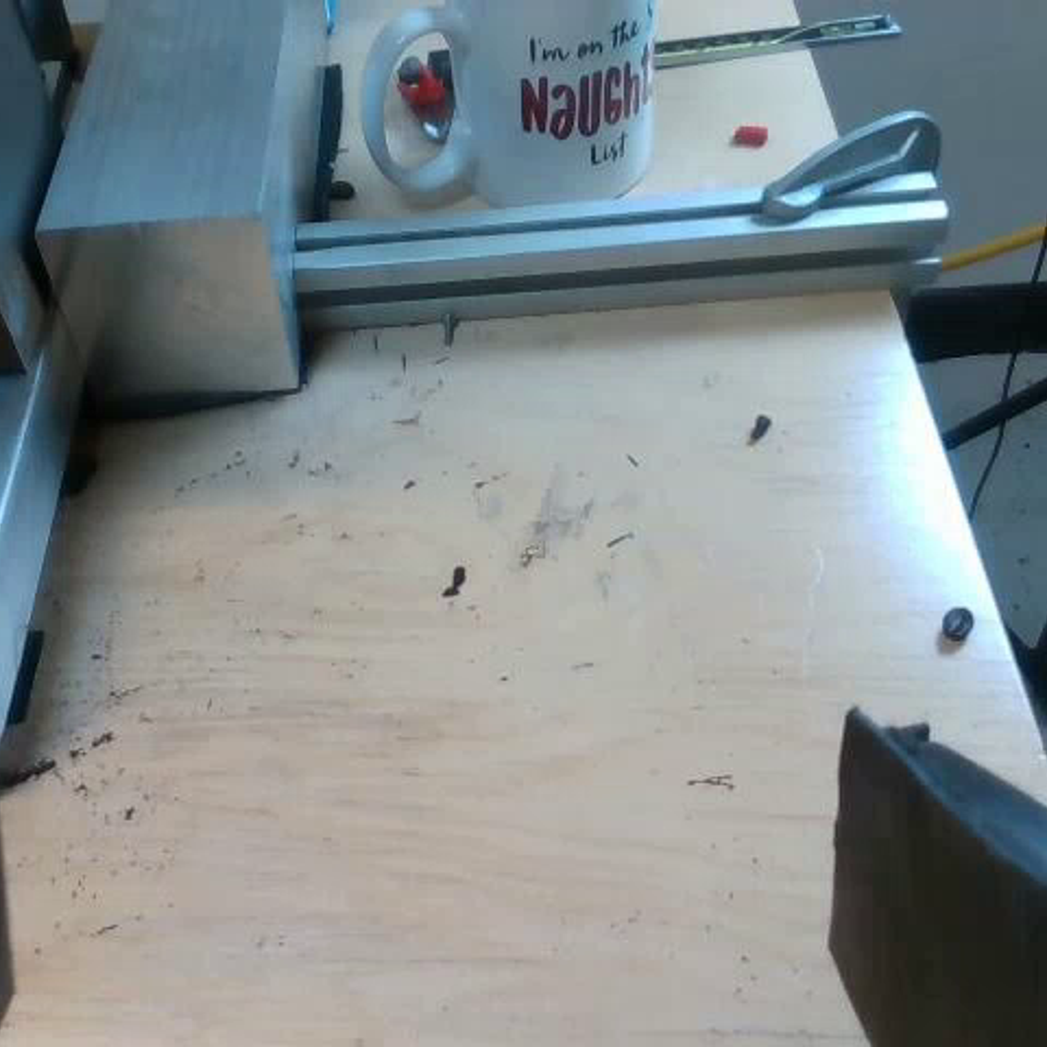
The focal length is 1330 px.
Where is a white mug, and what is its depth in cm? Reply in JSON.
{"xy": [555, 118], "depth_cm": 51.6}
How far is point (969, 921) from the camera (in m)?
0.087
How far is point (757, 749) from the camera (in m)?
0.373
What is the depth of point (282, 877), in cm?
36.4
